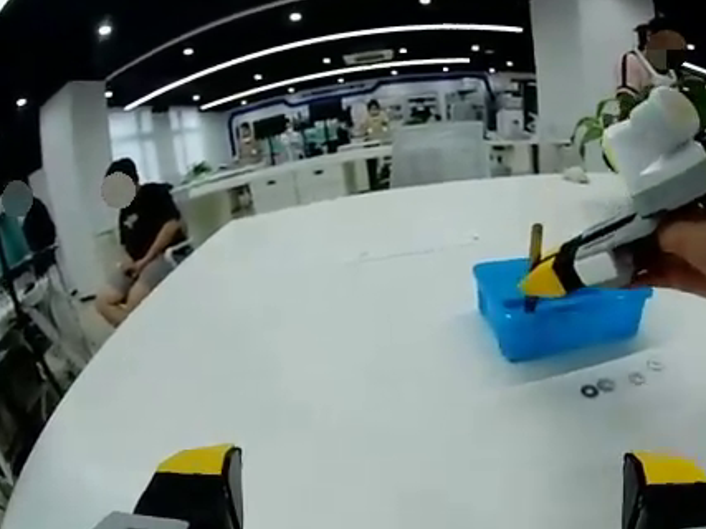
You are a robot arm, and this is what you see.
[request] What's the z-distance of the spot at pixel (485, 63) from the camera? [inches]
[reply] 168.2 in.
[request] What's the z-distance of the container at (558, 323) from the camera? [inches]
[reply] 10.6 in.
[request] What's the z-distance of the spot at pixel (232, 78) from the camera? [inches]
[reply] 189.2 in.
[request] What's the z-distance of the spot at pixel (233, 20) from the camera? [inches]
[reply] 119.1 in.
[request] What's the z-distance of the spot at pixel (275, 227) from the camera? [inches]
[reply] 36.9 in.
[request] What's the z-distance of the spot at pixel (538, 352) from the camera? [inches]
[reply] 11.2 in.
